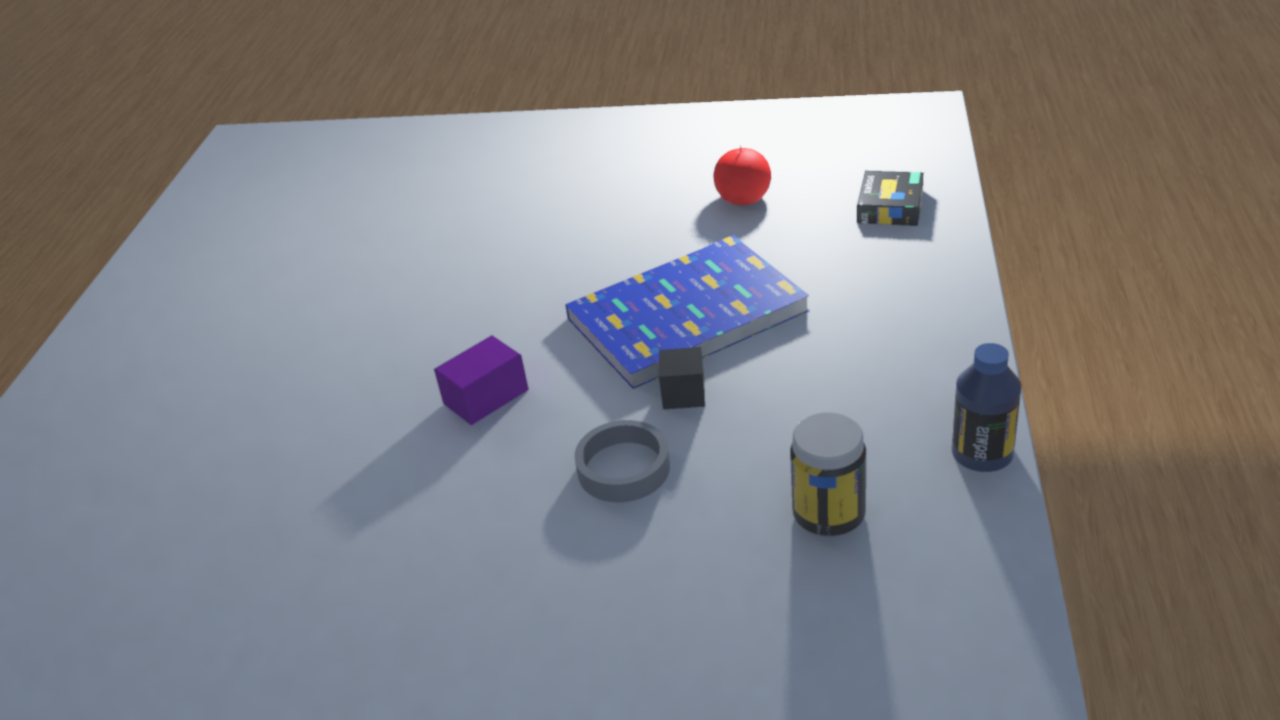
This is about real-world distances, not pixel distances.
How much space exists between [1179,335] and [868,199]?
54.36 inches

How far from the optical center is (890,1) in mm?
4049

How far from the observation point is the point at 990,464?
44.94 inches

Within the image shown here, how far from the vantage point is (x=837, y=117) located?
1.718 m

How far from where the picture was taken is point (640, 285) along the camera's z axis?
55.50 inches

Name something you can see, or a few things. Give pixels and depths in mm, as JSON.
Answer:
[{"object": "jar", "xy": [828, 474], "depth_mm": 1053}, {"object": "book", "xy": [686, 308], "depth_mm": 1365}]

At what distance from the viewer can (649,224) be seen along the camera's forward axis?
1.551 m

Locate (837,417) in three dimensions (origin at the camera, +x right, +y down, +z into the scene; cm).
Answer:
(17.5, 5.1, 108.2)

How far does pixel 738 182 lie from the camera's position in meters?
1.517

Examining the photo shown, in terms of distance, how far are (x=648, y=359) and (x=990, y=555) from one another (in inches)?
16.34

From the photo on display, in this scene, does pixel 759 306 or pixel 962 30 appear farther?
pixel 962 30

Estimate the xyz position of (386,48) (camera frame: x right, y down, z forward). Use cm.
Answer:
(-87.1, -107.0, 419.1)

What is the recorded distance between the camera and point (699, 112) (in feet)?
5.822

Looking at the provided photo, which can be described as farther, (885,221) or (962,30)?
(962,30)

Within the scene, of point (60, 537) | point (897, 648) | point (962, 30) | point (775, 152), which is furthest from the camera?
point (962, 30)

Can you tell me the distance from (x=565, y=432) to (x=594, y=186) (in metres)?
0.493

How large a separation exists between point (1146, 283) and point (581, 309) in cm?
179.1

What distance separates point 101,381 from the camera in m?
1.412
